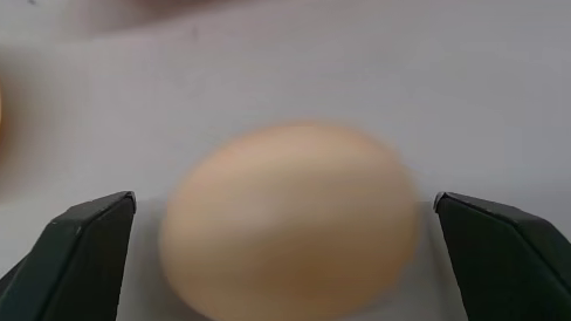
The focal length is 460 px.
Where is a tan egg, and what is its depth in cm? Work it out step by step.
Pixel: (290, 229)
Edge pixels: (160, 254), (416, 202)
Apparent size = sqrt((416 - 160)**2 + (254 - 202)**2) = 261 px
Actual size ~ 4.5 cm
Depth = focal length * actual size / apparent size = 460 * 4.5 / 261 = 7.9 cm
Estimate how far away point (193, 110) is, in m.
0.115
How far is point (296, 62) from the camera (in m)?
0.118
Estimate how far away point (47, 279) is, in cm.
6.6
